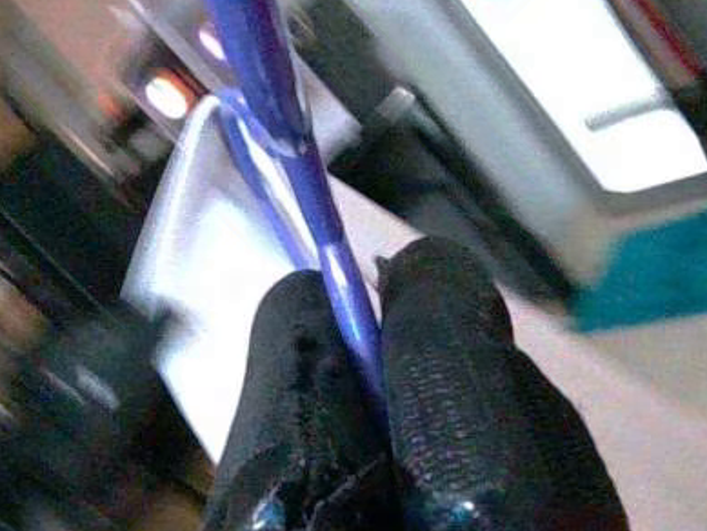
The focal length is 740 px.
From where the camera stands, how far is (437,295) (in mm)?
76

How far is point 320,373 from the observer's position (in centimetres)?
7.2

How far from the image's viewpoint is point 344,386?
0.236ft

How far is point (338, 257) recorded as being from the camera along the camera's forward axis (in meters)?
0.080

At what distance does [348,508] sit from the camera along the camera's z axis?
6.1 centimetres

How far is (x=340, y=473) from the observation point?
6.3cm

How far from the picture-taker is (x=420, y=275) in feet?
0.266

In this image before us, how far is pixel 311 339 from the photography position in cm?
7.6

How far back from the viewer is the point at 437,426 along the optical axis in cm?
6.2
